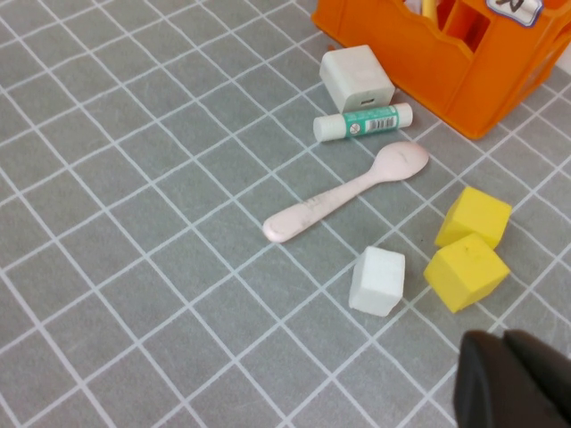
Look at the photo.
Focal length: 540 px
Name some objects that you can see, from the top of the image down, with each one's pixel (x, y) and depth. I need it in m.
- orange plastic basket: [472, 69]; 0.433 m
- white power adapter: [354, 79]; 0.457 m
- green glue stick: [394, 117]; 0.457 m
- pink spoon: [399, 160]; 0.440 m
- yellow cube: [474, 210]; 0.391 m
- yellow cube: [463, 272]; 0.363 m
- white block: [376, 288]; 0.348 m

